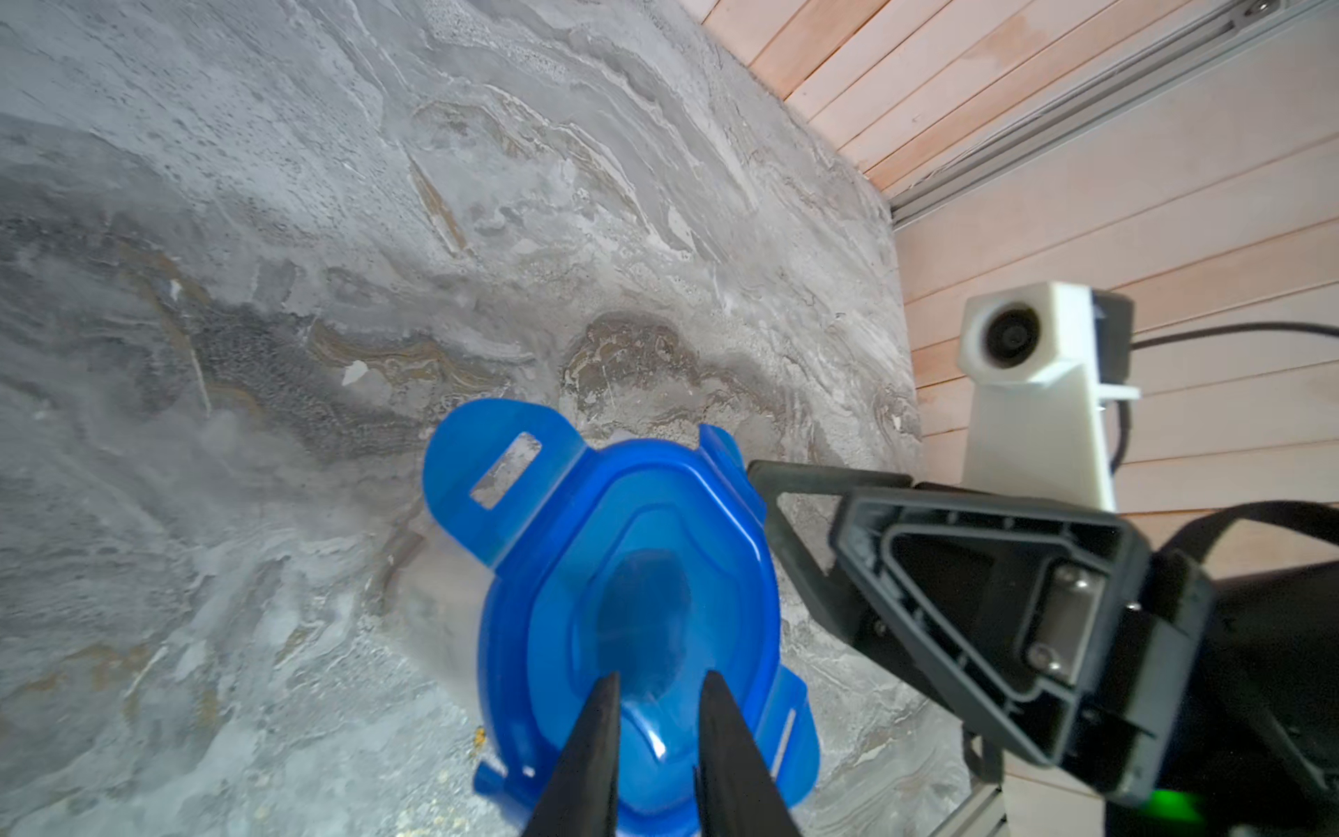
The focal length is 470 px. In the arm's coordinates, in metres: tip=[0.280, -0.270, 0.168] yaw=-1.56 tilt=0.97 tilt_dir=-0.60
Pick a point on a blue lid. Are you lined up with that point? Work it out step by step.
Blue lid: pixel (621, 542)
Where the gripper would land if lowered straight down: (437, 628)
Gap right in the image ~ 0.000 m
Gap up in the image ~ 0.029 m
Image right, in the arm's axes = (cos(yaw), sin(yaw)) = (cos(-1.56), sin(-1.56)) = (0.011, -1.000)
Image up, in the arm's axes = (-sin(yaw), cos(yaw)) = (1.000, 0.011)
Move = gap right * image right + gap up * image up = 0.000 * (0.011, -1.000) + 0.029 * (1.000, 0.011) = (0.029, 0.000) m
New position = tip + move = (0.280, -0.270) + (0.029, 0.000) = (0.309, -0.270) m
Length of the move = sqrt(0.029**2 + 0.000**2) = 0.029 m
Lined up (within 0.02 m)? 0.029 >= 0.02, so no
